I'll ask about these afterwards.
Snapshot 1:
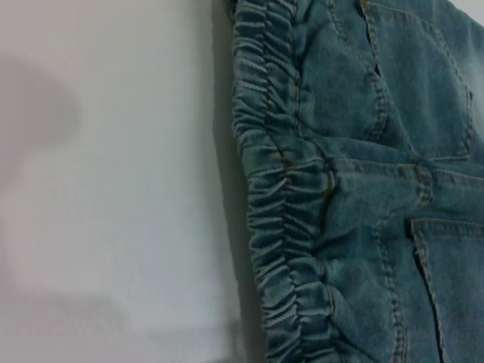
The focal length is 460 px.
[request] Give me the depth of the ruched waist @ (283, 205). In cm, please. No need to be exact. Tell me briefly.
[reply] The camera is 24 cm from the ruched waist @ (283, 205).
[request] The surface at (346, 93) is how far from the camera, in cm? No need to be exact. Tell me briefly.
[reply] 29 cm from the camera.
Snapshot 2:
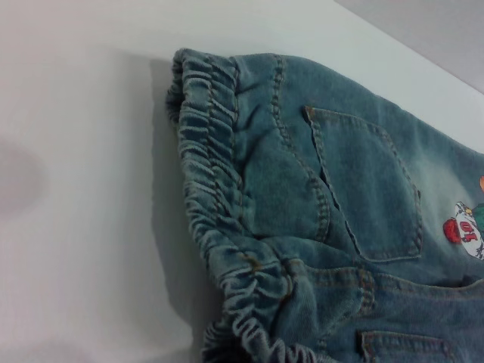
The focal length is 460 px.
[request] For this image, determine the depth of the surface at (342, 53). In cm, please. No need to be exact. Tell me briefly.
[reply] About 45 cm from the camera.
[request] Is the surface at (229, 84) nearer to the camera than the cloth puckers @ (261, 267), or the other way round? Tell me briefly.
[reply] That would be the cloth puckers @ (261, 267).
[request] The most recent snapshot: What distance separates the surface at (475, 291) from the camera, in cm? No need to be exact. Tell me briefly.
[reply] The depth is 38 cm.
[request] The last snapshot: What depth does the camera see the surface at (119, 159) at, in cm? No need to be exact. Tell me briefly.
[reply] Somewhere near 25 cm.
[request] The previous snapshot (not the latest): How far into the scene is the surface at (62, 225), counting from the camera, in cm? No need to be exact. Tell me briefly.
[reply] Somewhere near 19 cm.
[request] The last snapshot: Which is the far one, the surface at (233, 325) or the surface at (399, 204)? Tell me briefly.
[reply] The surface at (399, 204) sits farther back.
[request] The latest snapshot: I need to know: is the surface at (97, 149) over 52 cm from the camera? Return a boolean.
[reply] False
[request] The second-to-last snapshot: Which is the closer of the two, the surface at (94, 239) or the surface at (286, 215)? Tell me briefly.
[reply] The surface at (94, 239) is closer to the camera.
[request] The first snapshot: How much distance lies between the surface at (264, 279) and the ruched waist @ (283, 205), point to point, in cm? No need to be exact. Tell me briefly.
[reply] My estimate is 4 cm.
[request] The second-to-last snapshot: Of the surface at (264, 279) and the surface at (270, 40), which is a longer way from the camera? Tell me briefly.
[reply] The surface at (270, 40) is further.
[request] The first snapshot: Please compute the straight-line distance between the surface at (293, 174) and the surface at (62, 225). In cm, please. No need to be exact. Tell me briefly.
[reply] ~11 cm
